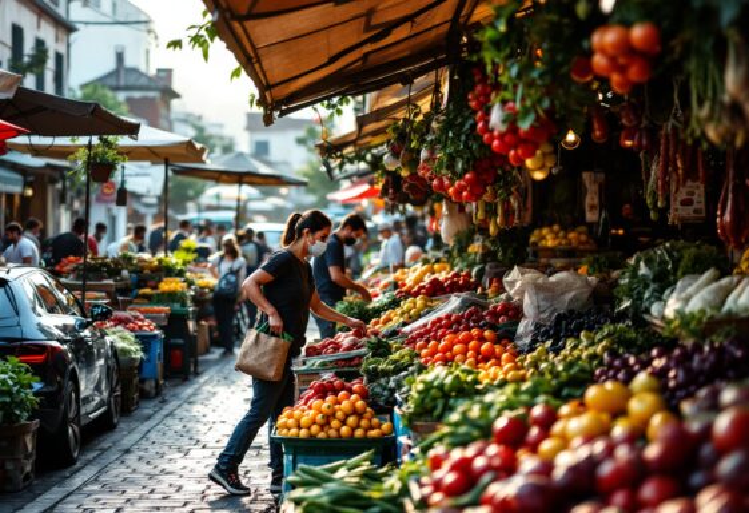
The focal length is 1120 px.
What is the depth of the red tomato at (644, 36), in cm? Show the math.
Endpoints: (648, 21), (648, 54)
True span ≈ 12.8 cm
Apparent span = 54 − 21 = 33 px
Depth = focal length × true span ÷ apparent span = 1120 × 12.8 ÷ 33 = 434.4 cm
